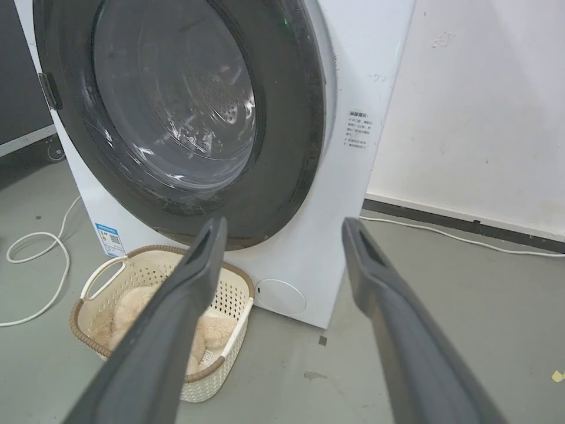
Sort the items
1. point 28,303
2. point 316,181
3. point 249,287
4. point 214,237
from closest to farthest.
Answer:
point 214,237 → point 316,181 → point 249,287 → point 28,303

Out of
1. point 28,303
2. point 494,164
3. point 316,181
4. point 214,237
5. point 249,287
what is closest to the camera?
point 214,237

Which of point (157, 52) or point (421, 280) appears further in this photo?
point (421, 280)

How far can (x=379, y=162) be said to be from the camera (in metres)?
0.93

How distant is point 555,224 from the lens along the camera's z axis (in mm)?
874

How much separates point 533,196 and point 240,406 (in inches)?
38.22

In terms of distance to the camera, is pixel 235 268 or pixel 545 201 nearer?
pixel 235 268

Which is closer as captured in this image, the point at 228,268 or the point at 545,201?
the point at 228,268

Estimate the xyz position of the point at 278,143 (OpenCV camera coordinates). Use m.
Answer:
(-0.005, -0.085, 0.355)

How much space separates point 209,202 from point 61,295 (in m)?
0.52

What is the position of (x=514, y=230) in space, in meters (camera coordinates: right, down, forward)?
(0.732, 0.058, 0.909)

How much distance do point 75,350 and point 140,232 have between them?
0.898 feet

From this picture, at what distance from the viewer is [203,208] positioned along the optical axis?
1.564ft

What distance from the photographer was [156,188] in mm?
510

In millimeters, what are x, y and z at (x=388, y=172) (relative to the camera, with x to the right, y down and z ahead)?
(344, -132, 945)

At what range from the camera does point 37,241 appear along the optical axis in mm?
832

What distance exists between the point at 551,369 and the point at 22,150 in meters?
2.05

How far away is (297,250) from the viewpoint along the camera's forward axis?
0.52 metres

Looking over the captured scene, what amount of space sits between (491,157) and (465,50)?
0.31m

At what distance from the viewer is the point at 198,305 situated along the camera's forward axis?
3.24 inches

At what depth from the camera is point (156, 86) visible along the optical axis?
1.548 feet

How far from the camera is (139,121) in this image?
20.32 inches

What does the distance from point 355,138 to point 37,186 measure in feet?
4.12
